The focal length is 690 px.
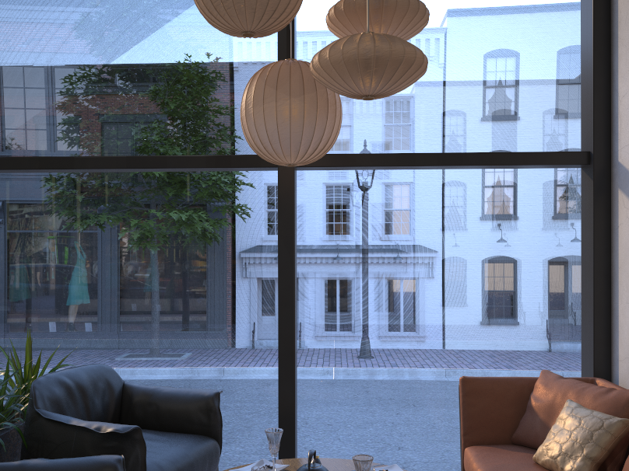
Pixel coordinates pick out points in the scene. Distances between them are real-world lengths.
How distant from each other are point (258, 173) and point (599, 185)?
1996 mm

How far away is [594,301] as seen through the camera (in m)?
3.99

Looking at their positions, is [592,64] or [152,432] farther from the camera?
[592,64]

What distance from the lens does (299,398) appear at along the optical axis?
422 centimetres

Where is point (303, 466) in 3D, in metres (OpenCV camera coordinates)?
(-0.05, 0.97, 2.87)

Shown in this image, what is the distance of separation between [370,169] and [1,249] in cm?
237

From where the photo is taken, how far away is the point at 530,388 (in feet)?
12.6

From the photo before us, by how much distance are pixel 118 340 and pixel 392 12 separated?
8.45 feet

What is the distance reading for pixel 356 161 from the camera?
4.11m

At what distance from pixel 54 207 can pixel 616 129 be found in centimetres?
337

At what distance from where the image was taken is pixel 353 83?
2.68 metres

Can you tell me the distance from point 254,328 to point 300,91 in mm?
1770

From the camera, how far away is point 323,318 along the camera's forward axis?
13.9 ft

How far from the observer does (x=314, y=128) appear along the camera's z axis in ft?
9.85

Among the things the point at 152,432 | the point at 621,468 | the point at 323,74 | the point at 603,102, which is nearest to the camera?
the point at 323,74

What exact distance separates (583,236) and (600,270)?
262 mm

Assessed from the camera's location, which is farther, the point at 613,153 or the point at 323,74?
the point at 613,153

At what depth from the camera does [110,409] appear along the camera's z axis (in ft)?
12.7

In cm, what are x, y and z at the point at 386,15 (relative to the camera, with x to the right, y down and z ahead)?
(31, -94, 300)

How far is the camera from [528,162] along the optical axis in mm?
4076

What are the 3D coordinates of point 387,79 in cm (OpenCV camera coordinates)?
(28, -59, 266)

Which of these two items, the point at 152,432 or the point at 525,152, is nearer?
the point at 152,432

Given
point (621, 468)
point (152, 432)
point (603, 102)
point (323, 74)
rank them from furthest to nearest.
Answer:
1. point (603, 102)
2. point (152, 432)
3. point (621, 468)
4. point (323, 74)
